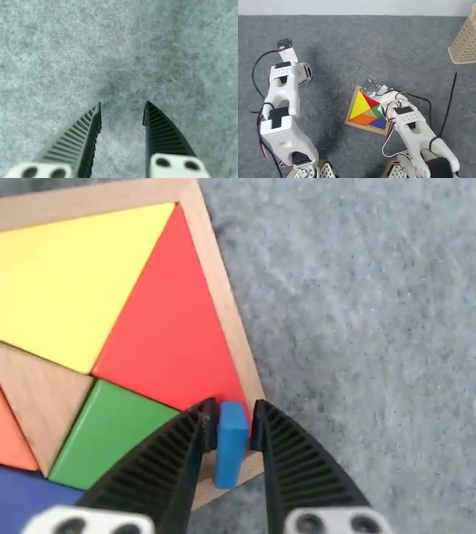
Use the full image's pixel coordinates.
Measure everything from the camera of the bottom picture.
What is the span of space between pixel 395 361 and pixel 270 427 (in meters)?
0.110

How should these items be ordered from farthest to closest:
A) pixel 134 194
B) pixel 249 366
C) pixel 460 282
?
pixel 460 282 → pixel 249 366 → pixel 134 194

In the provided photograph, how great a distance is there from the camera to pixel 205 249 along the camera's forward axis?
0.135 meters

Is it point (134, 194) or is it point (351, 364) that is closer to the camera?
point (134, 194)

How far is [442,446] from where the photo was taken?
0.664 ft

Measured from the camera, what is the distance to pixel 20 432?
0.108 m

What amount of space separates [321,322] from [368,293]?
0.110 feet

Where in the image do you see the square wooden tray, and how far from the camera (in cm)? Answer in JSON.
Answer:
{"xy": [222, 301], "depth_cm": 13.9}

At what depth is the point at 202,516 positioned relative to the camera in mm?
143

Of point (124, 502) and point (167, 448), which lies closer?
point (124, 502)

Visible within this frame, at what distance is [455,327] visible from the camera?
8.08 inches

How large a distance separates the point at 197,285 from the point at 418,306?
133 mm

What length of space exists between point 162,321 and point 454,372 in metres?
0.180

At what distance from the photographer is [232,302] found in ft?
0.462

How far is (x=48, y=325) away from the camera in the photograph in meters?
0.112

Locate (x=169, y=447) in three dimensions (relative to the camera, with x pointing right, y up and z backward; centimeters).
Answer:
(-1.9, -2.8, -10.0)

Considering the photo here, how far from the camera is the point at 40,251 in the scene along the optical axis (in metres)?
0.112

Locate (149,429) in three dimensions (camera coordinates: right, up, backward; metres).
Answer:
(-0.031, -0.029, -0.124)
